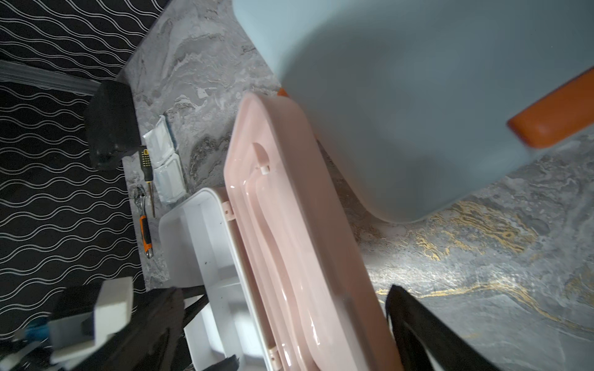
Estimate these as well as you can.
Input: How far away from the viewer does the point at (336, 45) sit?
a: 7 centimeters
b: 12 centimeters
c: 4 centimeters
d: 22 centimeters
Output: b: 12 centimeters
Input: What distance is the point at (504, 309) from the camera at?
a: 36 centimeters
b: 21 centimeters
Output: b: 21 centimeters
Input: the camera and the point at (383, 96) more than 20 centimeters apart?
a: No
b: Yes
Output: a: No
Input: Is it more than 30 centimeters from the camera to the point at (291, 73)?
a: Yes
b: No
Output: b: No
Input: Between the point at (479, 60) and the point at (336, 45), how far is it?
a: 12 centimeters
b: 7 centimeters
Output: b: 7 centimeters
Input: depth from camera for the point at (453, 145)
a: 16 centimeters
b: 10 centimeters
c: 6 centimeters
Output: b: 10 centimeters
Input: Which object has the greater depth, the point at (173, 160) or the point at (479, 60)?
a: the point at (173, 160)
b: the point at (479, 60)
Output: a: the point at (173, 160)
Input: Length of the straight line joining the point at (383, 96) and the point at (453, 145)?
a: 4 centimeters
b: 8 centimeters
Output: a: 4 centimeters
